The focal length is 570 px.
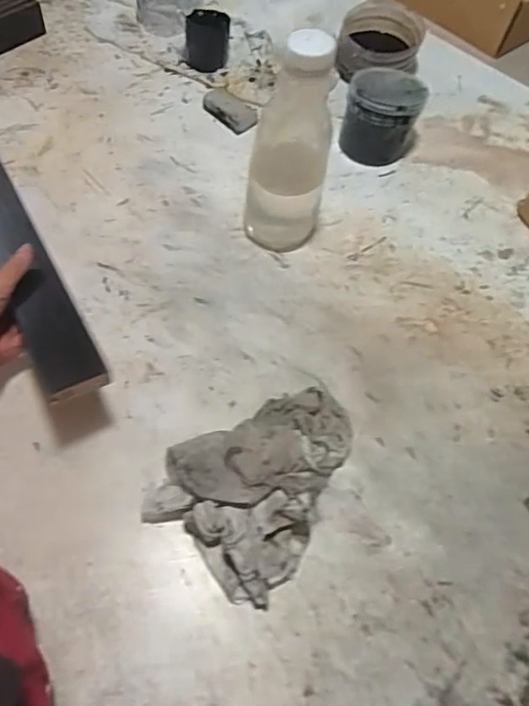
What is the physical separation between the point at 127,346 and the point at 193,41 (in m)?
0.466

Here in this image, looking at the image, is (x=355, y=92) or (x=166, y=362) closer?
(x=166, y=362)

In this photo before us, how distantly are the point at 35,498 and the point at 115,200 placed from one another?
336 mm

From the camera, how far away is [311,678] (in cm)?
45.1

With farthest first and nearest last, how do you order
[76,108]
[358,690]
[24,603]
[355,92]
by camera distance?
[76,108] → [355,92] → [358,690] → [24,603]

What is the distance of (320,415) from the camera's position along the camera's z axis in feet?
1.708

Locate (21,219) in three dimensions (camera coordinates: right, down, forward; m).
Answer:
(-0.254, -0.142, 0.549)

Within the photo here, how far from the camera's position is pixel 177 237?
0.614m

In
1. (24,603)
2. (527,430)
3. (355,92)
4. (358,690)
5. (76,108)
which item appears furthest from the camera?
(76,108)

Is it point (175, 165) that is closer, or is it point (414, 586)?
point (414, 586)

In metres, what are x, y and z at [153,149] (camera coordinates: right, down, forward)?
(-0.141, -0.258, 0.670)

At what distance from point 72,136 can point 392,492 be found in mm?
542

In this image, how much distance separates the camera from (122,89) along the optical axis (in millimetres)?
724

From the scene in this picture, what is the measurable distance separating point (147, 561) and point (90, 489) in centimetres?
7.3

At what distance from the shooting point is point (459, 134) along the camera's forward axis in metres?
0.730

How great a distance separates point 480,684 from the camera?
1.530 feet

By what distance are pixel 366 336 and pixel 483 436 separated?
0.127 meters

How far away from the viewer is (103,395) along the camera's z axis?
1.699 ft

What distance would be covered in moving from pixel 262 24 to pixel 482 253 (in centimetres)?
48.1

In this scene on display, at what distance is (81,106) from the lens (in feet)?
2.304

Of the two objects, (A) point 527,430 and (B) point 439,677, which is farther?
(A) point 527,430

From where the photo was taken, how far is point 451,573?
1.628 feet

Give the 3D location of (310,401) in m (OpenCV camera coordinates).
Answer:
(0.032, 0.033, 0.503)
